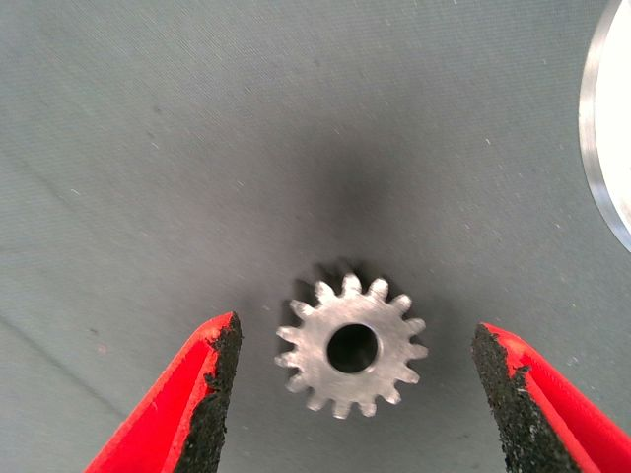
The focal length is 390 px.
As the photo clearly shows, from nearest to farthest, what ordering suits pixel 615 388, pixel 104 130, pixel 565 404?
pixel 565 404 < pixel 104 130 < pixel 615 388

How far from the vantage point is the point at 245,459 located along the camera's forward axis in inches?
5.21

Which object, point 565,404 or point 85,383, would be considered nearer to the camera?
point 565,404

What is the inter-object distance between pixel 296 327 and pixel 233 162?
0.179 feet

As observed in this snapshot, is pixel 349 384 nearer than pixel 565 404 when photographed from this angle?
No

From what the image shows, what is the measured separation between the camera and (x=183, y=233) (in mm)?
120

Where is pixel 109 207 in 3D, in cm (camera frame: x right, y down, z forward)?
(-6.5, -1.0, 11.7)

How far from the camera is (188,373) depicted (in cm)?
7.4

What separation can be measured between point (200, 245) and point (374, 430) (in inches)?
3.46

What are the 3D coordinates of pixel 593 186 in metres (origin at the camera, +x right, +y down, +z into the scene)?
(0.092, -0.018, 0.129)

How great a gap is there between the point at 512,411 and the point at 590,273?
3.32 inches

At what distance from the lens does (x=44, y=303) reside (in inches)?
4.70

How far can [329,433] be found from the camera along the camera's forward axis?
0.438ft

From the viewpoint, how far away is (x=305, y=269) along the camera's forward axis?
0.410 ft

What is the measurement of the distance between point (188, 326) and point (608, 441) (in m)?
0.110

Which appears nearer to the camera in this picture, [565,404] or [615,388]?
[565,404]

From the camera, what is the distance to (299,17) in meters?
0.115

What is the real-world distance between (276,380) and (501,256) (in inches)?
3.45

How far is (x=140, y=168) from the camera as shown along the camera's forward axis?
4.60 inches

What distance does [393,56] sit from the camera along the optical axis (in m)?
0.119

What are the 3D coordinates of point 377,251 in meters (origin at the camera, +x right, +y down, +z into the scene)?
(0.018, 0.004, 0.126)

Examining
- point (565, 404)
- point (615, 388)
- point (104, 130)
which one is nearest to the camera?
point (565, 404)

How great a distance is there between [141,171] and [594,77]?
145mm
